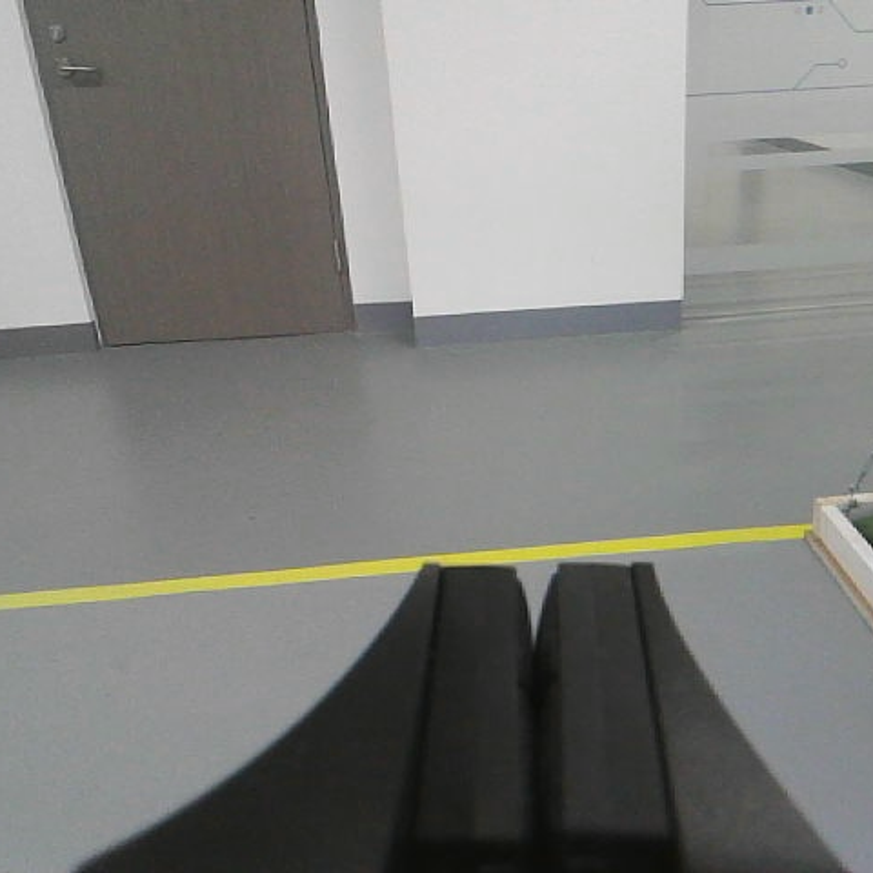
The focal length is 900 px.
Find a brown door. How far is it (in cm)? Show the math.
Pixel: (188, 171)
Edges: (65, 181), (332, 146)
Size in the image = sqrt((332 - 65)**2 + (181 - 146)**2) = 269 px
Actual size ~ 89.9 cm
Distance = focal length * actual size / size in the image = 900 * 89.9 / 269 = 300.8 cm
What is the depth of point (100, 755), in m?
1.373
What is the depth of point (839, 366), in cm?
275.3
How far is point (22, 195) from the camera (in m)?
3.066
